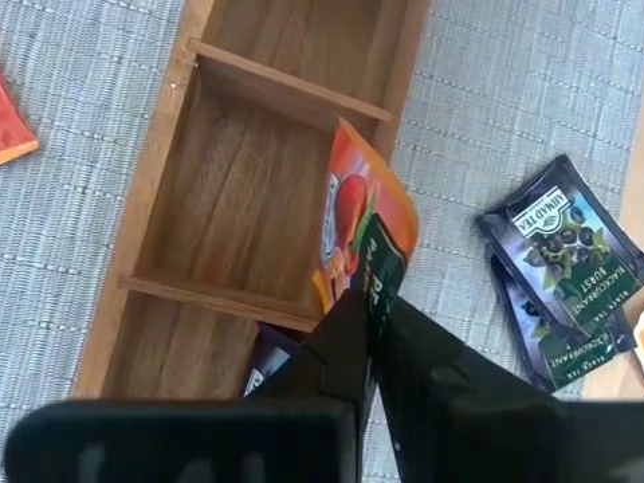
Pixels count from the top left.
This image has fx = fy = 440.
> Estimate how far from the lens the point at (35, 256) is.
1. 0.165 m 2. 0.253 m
1. 0.165 m
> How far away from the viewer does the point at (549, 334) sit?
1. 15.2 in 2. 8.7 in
2. 8.7 in
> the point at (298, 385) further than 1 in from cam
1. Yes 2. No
1. Yes
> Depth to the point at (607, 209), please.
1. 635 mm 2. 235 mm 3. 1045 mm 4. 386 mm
2. 235 mm
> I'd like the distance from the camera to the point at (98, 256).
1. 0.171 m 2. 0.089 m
1. 0.171 m
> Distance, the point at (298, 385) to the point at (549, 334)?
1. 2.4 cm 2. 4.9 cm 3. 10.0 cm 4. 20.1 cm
4. 20.1 cm
